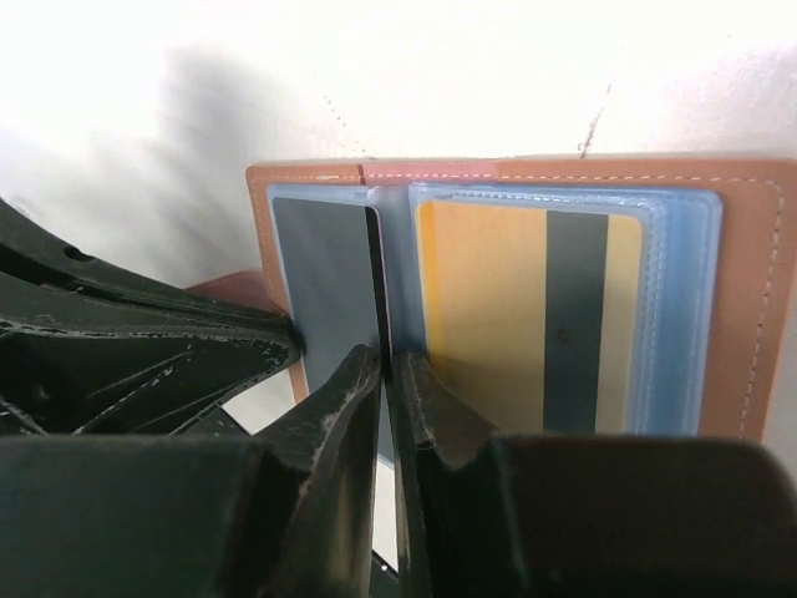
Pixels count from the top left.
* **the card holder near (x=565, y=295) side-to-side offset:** right: 3.9 cm
